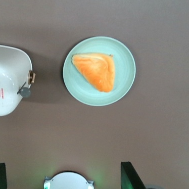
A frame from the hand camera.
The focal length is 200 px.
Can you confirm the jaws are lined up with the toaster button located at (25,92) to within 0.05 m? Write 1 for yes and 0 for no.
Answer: 0
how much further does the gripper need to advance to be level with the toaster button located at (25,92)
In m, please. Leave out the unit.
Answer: 0.282
